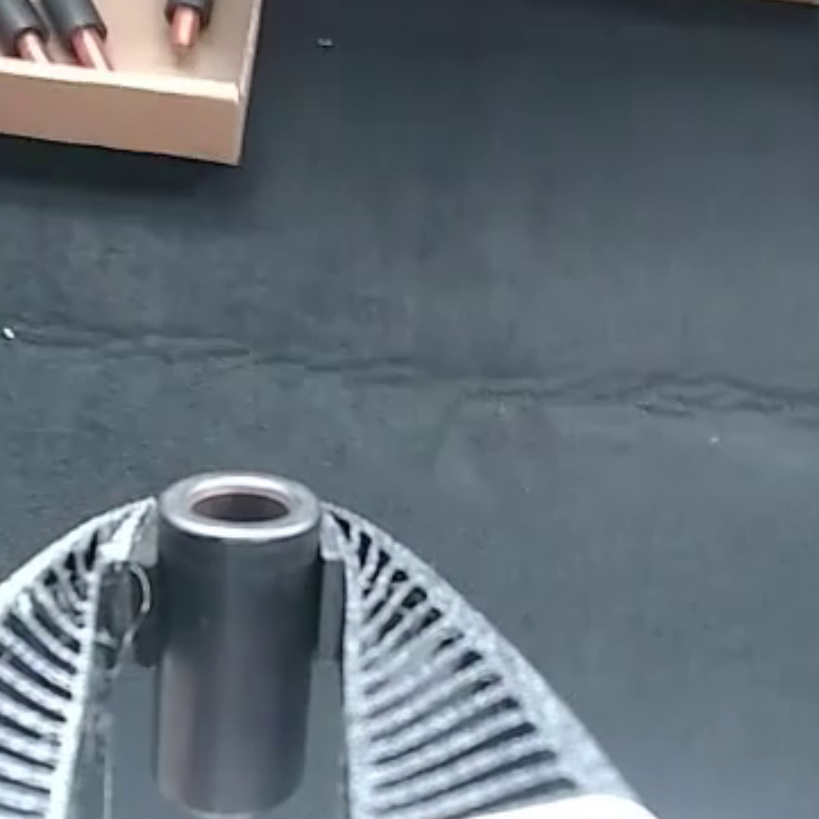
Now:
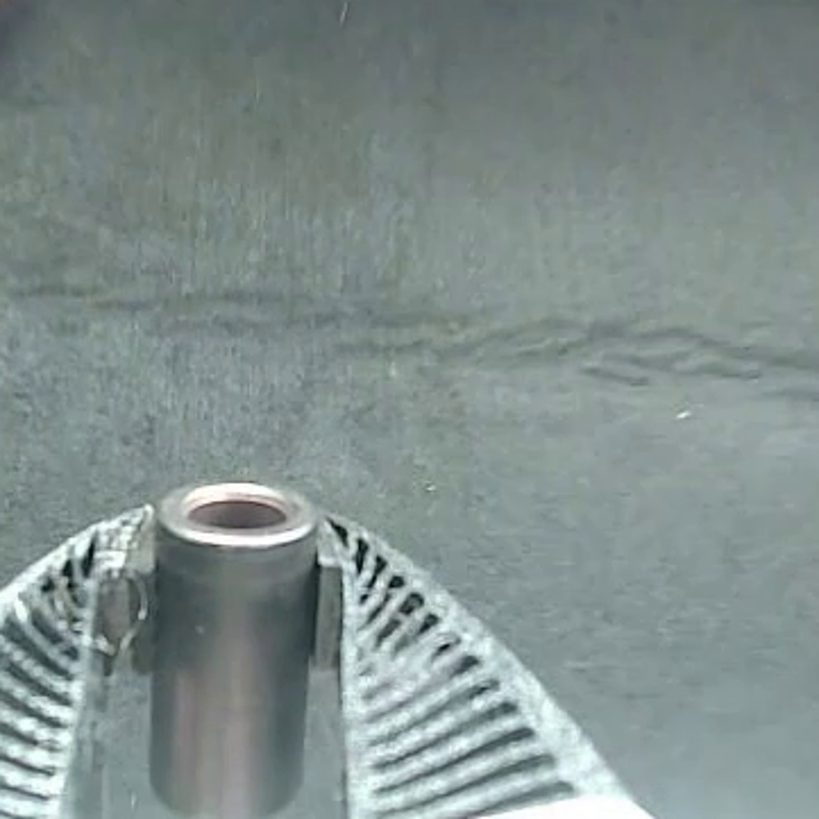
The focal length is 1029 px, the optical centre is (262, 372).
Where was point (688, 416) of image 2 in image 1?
[719, 438]
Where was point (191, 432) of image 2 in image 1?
[367, 451]
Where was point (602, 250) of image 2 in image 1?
[664, 316]
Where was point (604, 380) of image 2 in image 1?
[657, 413]
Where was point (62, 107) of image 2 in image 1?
[282, 232]
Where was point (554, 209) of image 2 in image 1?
[629, 287]
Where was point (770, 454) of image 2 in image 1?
[781, 466]
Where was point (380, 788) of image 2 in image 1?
on the gripper
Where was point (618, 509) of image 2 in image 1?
[659, 504]
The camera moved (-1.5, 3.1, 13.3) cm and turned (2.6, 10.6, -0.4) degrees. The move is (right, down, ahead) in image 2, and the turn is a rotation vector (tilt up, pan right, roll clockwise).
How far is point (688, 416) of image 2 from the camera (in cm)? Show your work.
In image 1: (719, 438)
Lens distortion: small
Without the rotation = (719, 438) rotated by (-2.6, -10.6, 0.4) degrees = (507, 482)
Disparity in x = 507 − 688 = -181 px
Pixels from centre = 507 − 262 = 245 px
Depth = (focal length × move right − pixels from centre × move ahead) ÷ disparity = (1029 × (-1.5) − 245 × 13.3) ÷ (-181) = (-1543.5 − 3258.5) ÷ (-181) = -4802 ÷ (-181) = 26.5 cm
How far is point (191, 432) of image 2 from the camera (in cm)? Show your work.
In image 1: (367, 451)
Lens distortion: small
Without the rotation = (367, 451) rotated by (-2.6, -10.6, 0.4) degrees = (175, 498)
Disparity in y = 498 − 432 = 66 px
Pixels from centre = 498 − 372 = 126 px
Depth = (focal length × move down − pixels from centre × move ahead) ÷ disparity = (1029 × 3.1 − 126 × 13.3) ÷ 66 = (3189.9 − 1675.8) ÷ 66 = 1514.1 ÷ 66 = 22.9 cm
